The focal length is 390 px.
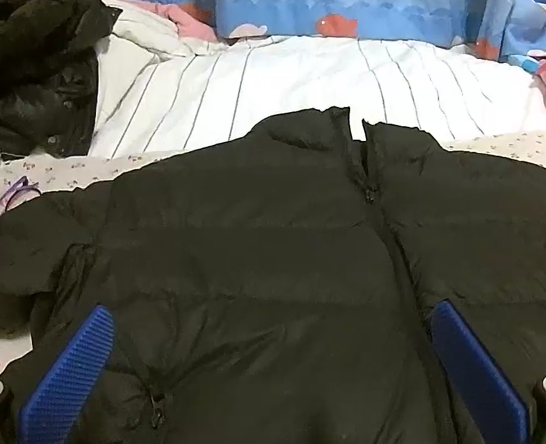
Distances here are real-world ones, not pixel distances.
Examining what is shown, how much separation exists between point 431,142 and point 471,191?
0.116 meters

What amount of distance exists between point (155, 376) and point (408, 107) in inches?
22.18

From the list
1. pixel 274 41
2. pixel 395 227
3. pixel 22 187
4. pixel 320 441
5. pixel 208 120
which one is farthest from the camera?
pixel 274 41

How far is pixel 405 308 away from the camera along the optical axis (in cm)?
25.9

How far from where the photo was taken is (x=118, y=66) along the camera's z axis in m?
0.614

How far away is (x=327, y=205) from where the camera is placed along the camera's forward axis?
14.48 inches

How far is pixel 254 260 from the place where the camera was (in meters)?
0.291

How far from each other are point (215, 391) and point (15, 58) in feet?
1.654

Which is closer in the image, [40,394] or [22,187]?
[40,394]

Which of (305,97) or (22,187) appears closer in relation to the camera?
(22,187)

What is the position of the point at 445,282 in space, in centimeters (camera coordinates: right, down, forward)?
(12.7, 4.6, 27.4)

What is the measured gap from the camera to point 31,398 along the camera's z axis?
6.5 cm

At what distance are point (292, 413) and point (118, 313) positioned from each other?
0.416ft

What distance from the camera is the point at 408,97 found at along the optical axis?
0.626m

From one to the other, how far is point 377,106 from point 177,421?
558 millimetres

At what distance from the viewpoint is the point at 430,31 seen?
0.855 m

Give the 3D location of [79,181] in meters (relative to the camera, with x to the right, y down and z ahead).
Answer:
(-0.246, -0.049, 0.463)

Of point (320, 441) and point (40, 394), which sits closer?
point (40, 394)

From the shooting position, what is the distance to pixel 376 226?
34.4 cm

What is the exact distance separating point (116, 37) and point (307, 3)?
1.407ft

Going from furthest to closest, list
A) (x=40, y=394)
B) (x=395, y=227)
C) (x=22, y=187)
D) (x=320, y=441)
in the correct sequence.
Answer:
(x=22, y=187) > (x=395, y=227) > (x=320, y=441) > (x=40, y=394)

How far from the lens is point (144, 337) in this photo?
227mm

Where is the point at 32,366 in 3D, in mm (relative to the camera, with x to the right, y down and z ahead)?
(-57, 35, 78)
